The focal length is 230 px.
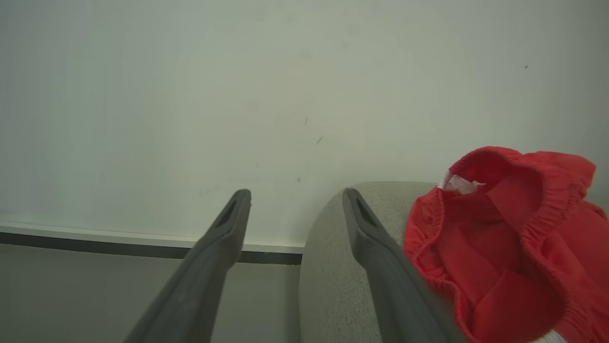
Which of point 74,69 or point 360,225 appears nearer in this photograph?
point 360,225

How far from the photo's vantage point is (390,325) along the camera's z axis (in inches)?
2.55

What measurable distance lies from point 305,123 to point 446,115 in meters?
0.28

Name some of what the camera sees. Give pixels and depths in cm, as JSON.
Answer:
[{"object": "sofa", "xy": [333, 248], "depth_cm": 28.6}]

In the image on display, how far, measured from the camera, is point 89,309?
0.42 meters

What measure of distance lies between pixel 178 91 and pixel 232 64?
0.11 metres

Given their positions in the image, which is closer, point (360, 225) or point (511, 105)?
point (360, 225)

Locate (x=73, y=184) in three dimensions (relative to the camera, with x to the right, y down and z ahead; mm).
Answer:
(-482, -15, 457)

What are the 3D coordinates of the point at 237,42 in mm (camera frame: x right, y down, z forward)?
(-112, -243, 370)

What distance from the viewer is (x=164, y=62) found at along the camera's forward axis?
0.38m

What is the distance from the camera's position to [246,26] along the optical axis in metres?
0.36

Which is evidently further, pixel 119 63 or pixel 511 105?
pixel 511 105

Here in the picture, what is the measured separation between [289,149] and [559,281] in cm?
40.4

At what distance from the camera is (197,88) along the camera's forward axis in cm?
39.7

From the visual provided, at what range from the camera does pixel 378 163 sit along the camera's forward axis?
1.590 feet

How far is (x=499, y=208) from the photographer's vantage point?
16.4 cm

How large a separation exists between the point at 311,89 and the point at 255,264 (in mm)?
429

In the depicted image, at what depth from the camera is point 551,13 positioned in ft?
1.21
